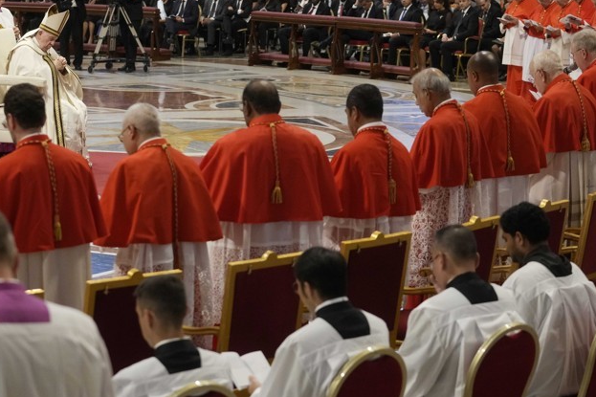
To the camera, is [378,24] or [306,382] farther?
[378,24]

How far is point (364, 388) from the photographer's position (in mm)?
4474

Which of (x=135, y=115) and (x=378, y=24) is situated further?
(x=378, y=24)

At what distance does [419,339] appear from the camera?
5011 mm

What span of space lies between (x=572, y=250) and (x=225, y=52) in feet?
49.6

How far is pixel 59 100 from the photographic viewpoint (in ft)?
34.2

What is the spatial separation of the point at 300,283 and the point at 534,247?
139cm

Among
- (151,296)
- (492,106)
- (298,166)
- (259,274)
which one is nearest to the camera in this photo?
(151,296)

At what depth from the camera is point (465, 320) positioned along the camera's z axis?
4968 mm

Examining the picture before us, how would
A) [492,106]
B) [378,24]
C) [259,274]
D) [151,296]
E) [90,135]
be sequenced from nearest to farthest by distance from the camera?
[151,296]
[259,274]
[492,106]
[90,135]
[378,24]

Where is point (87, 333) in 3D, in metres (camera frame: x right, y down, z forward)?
(-0.54, 0.35, 3.54)

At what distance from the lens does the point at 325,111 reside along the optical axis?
52.2ft

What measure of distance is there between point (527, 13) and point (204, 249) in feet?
32.6

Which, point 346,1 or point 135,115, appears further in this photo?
point 346,1

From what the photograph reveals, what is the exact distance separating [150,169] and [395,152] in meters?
1.55

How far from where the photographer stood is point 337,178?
730 cm

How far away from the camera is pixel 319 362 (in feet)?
14.7

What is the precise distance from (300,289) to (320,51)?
16410 mm

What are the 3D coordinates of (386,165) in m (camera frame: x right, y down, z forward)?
(0.46, -0.17, 7.25)

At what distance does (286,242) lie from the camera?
7135mm

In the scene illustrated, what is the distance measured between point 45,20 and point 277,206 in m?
4.07

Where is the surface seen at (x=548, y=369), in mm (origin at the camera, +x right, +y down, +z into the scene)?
(981, 670, 5459)

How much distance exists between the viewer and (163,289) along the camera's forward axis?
4.09 meters
